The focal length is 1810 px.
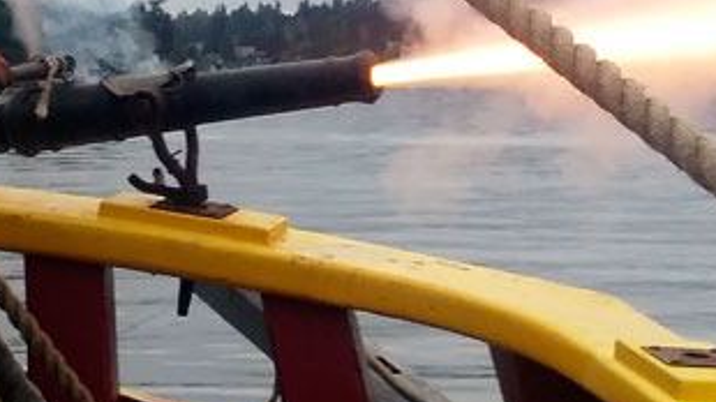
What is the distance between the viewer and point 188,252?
3784 millimetres

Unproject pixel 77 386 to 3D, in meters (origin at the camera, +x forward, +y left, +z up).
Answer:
(3.01, 0.47, -0.31)

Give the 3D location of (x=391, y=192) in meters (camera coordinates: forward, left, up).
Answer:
(29.98, -0.55, 0.13)

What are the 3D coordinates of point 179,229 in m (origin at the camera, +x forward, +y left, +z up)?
(3.84, 0.38, -0.06)

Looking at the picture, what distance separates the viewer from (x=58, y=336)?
3966mm

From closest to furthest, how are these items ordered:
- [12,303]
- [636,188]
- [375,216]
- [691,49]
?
[12,303] < [691,49] < [375,216] < [636,188]

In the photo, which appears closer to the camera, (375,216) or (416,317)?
(416,317)

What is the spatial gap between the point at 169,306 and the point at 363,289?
39.2 ft

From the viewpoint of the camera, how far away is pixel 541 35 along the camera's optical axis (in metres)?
2.96

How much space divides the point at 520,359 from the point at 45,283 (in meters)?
1.08

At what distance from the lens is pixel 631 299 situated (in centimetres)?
1695

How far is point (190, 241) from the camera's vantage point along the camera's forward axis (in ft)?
12.4

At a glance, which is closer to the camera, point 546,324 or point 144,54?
point 546,324

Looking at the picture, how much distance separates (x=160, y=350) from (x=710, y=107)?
8.70 meters

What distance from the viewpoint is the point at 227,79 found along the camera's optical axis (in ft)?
12.7

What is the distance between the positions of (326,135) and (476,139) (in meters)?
5.76

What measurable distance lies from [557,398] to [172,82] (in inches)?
42.7

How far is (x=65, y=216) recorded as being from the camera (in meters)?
3.94

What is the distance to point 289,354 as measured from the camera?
12.2 feet

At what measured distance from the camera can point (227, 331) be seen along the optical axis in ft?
46.7

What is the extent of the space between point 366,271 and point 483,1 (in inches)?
32.4

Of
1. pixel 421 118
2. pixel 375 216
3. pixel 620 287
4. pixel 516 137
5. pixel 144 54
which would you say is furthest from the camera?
pixel 421 118

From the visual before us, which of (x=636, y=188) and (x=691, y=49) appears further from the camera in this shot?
(x=636, y=188)
